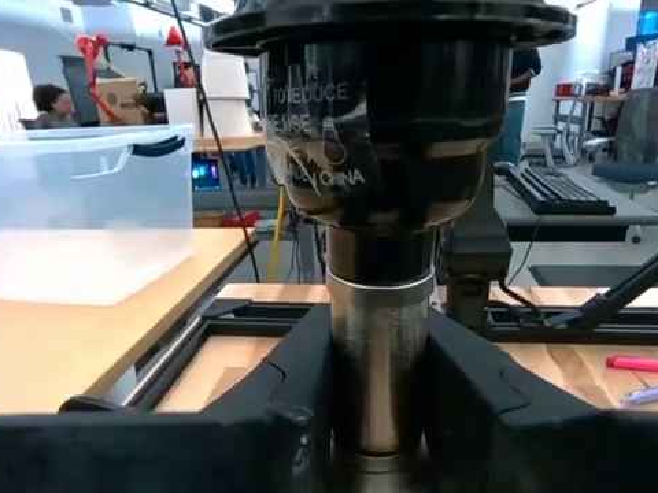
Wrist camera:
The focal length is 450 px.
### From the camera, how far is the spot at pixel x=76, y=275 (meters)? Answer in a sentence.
The camera is separated from the spot at pixel x=76, y=275 by 0.71 m.

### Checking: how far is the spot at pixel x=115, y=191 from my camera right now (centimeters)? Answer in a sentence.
Looking through the camera, the spot at pixel x=115, y=191 is about 71 cm away.

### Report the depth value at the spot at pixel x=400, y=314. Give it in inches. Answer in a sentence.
The range from the camera to the spot at pixel x=400, y=314 is 3 in.

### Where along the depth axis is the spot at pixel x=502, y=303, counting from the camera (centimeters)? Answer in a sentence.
From the lens, the spot at pixel x=502, y=303 is about 64 cm away.

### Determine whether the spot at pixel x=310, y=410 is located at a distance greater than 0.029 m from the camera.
yep

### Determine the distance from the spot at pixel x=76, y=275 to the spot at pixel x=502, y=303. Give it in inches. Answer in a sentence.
The straight-line distance between the spot at pixel x=76, y=275 and the spot at pixel x=502, y=303 is 26 in.

